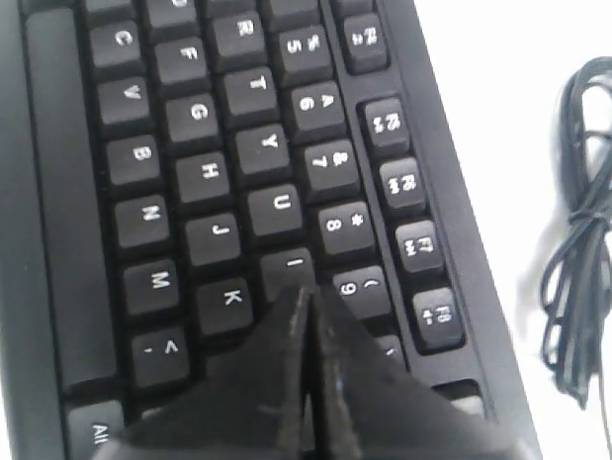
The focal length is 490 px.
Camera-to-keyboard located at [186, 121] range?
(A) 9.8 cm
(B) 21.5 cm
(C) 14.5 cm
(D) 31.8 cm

(C) 14.5 cm

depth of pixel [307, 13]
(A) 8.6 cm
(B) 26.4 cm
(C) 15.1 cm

(C) 15.1 cm

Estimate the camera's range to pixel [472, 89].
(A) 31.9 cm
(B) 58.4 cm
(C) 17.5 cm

(C) 17.5 cm

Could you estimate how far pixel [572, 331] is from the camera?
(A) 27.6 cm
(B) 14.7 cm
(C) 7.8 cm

(B) 14.7 cm

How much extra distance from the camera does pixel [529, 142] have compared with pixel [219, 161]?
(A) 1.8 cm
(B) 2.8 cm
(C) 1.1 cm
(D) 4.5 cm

(B) 2.8 cm

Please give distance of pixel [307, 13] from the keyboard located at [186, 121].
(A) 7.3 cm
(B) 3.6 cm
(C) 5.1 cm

(C) 5.1 cm

